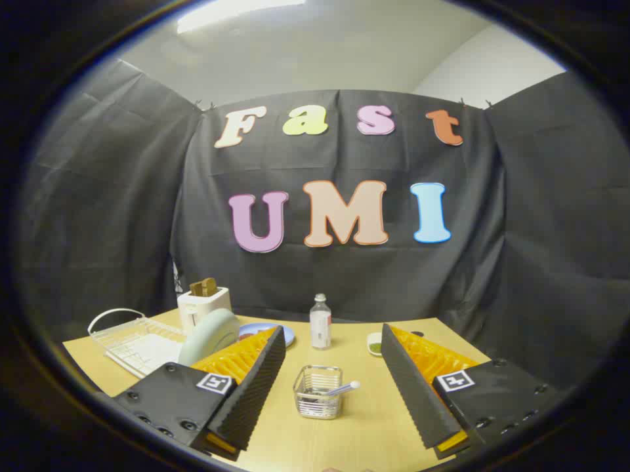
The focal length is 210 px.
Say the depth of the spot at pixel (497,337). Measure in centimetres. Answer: roughly 58.3 centimetres
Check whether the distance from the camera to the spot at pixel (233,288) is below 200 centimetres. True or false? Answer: true
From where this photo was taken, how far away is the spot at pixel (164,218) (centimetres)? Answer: roughly 89.7 centimetres
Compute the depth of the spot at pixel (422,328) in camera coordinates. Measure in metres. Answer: roughly 0.636 metres
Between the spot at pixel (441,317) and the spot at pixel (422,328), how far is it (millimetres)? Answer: roughly 251 millimetres
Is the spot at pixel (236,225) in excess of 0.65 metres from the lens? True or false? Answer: true
